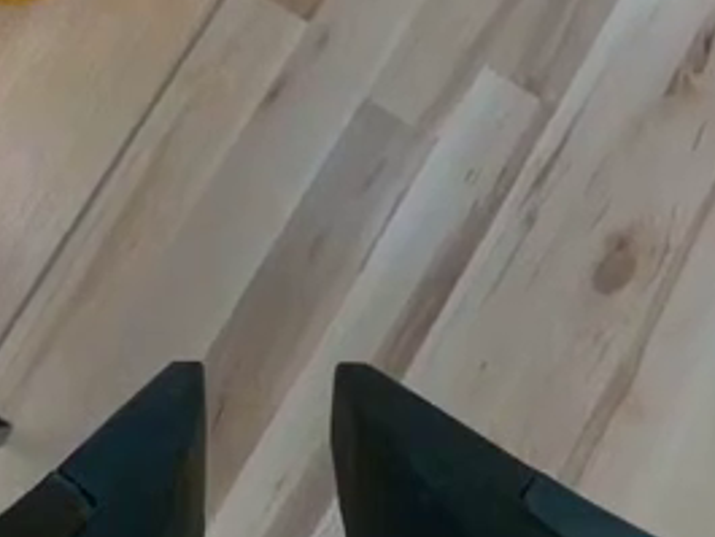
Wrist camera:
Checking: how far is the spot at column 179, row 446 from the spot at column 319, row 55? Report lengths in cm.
Just about 39.7cm.
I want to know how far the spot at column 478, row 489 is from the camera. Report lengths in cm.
Roughly 7.5cm.
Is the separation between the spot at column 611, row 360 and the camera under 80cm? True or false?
True.
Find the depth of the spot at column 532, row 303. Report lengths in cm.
45.9cm.
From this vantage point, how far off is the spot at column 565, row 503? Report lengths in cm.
Its depth is about 7.3cm.
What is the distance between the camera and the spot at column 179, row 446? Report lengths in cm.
7.9cm, roughly.
